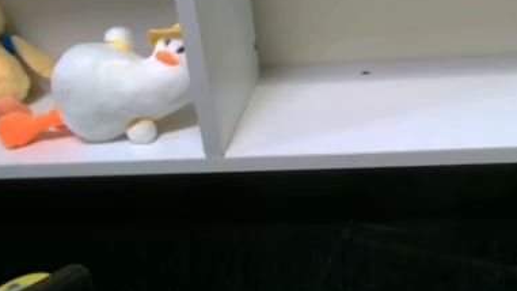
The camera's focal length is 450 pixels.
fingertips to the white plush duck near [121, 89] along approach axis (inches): 9.2
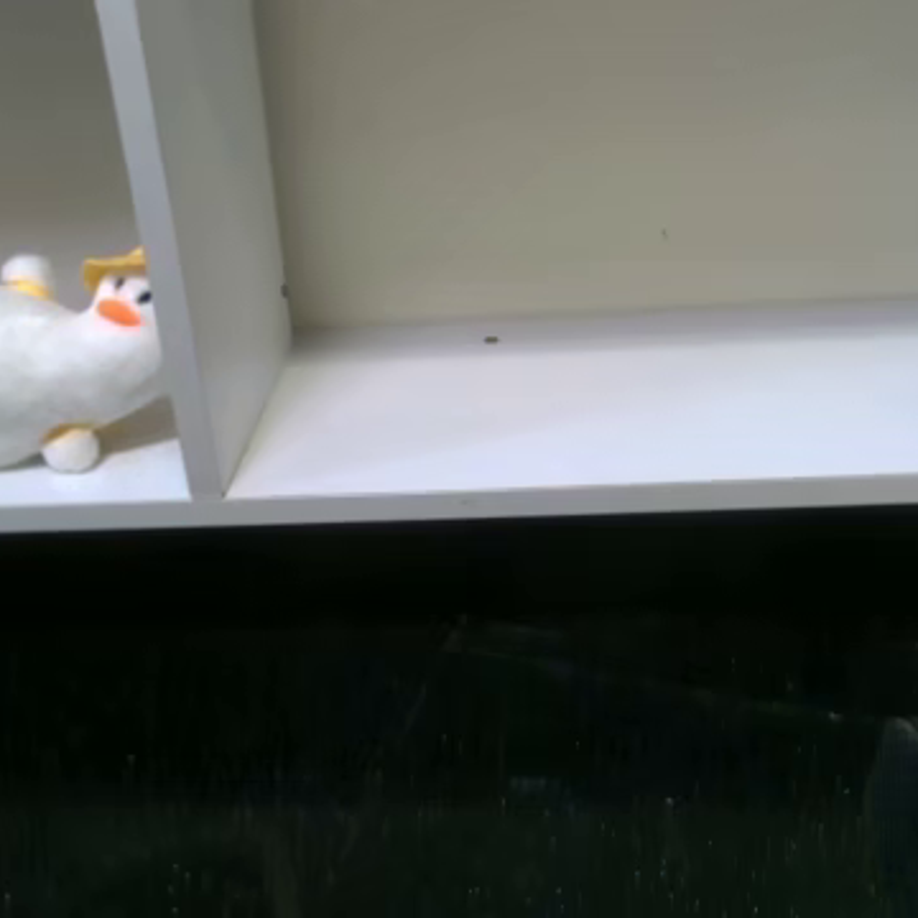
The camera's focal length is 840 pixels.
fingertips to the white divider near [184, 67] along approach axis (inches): 9.9
